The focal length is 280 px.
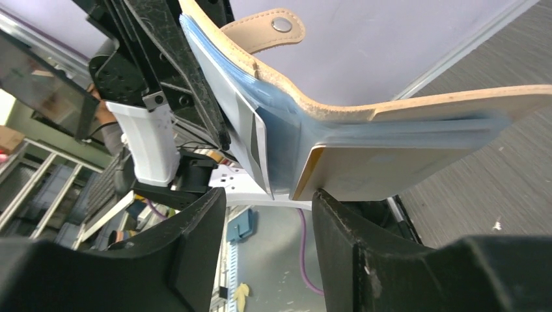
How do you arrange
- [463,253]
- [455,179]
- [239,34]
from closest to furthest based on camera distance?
[463,253] → [239,34] → [455,179]

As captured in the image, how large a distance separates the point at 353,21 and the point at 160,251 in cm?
63.2

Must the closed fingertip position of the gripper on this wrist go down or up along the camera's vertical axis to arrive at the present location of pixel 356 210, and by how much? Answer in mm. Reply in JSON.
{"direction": "down", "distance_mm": 60}

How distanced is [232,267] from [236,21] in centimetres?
76.0

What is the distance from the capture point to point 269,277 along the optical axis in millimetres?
660

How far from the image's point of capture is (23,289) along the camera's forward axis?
32mm

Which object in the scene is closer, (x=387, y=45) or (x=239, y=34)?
(x=239, y=34)

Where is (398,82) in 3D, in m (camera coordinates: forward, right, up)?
(0.688, 0.310, 0.189)

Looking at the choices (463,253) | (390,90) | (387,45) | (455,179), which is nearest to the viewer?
(463,253)

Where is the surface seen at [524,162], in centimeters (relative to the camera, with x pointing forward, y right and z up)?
(39.0, 35.4, -0.4)

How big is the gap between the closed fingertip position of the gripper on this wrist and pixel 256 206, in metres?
0.713

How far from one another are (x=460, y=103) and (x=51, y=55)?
28.13 inches

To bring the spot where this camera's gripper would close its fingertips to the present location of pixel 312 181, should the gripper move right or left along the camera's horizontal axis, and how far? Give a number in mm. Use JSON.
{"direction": "right", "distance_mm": 22}

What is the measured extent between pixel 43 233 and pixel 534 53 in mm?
4174

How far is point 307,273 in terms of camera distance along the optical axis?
0.584 meters

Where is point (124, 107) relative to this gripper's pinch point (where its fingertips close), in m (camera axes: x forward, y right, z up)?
(0.161, -0.161, 0.076)

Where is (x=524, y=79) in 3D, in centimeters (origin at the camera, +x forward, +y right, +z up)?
(44.3, 40.2, 12.7)

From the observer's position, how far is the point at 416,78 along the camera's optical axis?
672 millimetres

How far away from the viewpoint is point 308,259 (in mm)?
600

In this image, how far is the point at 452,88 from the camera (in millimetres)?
536

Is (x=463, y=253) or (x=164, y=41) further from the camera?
(x=164, y=41)

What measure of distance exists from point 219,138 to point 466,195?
1.430ft

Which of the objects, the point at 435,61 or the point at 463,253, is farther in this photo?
the point at 435,61

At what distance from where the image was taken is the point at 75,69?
1.896 ft

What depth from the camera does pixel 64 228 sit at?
330.8 centimetres

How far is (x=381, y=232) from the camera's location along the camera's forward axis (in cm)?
8.8

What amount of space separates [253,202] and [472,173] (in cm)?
34.8
